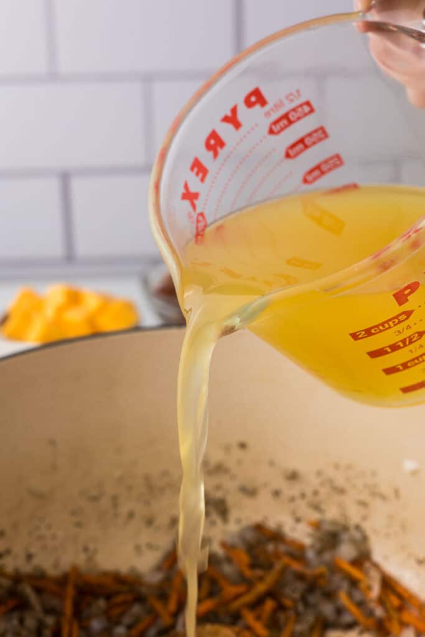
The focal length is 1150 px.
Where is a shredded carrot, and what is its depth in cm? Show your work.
Pixel: (259, 588)
Endpoints: (232, 611), (285, 565)
Apparent size = sqrt((285 - 232)**2 + (611 - 565)**2) = 70 px
Actual size ~ 3.0 cm
Distance from the camera = focal length * actual size / apparent size = 1150 * 3.0 / 70 = 49.3 cm
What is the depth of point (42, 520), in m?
0.496
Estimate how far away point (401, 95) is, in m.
0.432
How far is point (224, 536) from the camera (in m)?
0.512
